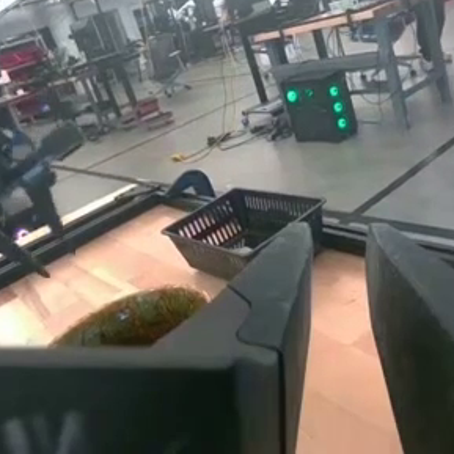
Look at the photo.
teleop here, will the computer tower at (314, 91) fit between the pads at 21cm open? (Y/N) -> N.
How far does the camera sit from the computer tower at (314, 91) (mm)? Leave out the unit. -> 3824
